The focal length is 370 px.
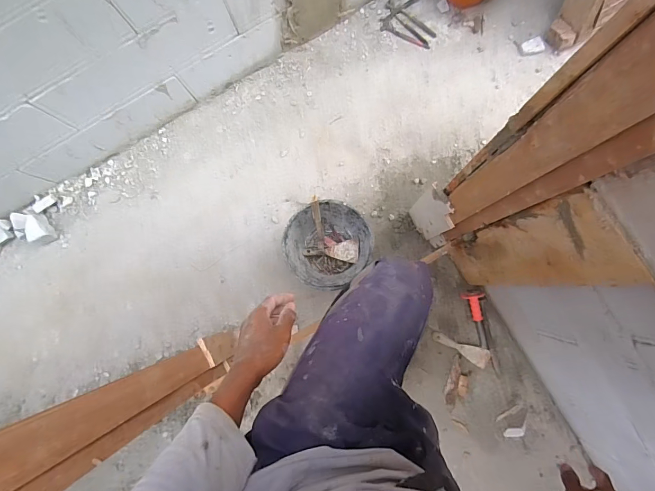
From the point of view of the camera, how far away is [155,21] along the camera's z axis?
3.273 feet

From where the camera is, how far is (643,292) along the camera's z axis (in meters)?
0.551

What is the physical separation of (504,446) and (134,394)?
1195mm

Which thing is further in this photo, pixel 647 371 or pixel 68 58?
pixel 68 58

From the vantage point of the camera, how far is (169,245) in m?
1.414

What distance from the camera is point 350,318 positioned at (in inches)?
21.57

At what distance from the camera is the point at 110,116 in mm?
1223

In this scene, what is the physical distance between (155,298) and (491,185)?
1.227 m

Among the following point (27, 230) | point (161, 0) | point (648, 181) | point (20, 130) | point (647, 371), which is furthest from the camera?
point (27, 230)

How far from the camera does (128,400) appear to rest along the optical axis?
0.669 metres

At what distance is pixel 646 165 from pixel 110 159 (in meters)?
1.558

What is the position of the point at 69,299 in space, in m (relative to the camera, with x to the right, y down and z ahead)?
(-0.983, 0.207, 1.419)

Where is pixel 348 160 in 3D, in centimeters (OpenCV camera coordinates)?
(7.7, -31.7, 138.0)

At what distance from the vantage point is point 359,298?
572 mm

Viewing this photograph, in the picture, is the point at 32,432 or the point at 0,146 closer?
the point at 32,432

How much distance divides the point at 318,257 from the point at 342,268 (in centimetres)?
10.0

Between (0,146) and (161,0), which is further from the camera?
(0,146)

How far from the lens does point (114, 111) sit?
1.216 metres

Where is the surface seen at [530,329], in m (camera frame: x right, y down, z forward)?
(0.598, 0.248, 1.098)

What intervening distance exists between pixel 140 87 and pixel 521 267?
1.232m

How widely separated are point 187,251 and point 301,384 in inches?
41.27

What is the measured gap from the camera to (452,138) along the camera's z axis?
1.351 metres

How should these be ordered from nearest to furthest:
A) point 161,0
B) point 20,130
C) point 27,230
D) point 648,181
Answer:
point 648,181
point 161,0
point 20,130
point 27,230
